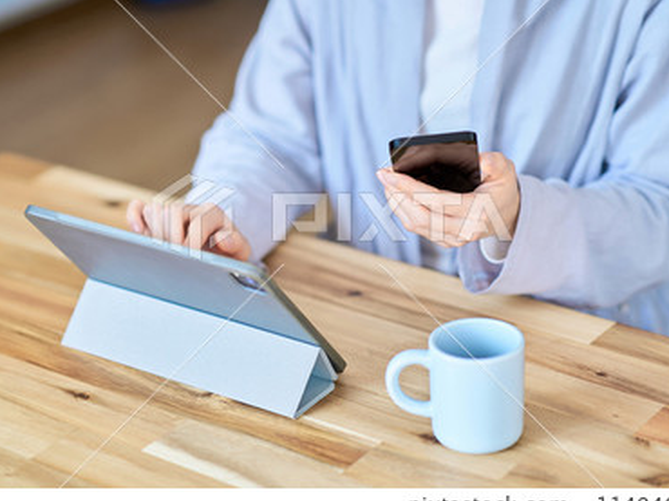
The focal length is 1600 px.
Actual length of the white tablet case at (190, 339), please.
roughly 0.266 m
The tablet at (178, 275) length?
roughly 0.258 m
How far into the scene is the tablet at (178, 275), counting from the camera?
roughly 1.175 m
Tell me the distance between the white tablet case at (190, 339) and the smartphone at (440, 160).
roughly 0.237 m
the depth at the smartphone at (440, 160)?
roughly 1.171 m
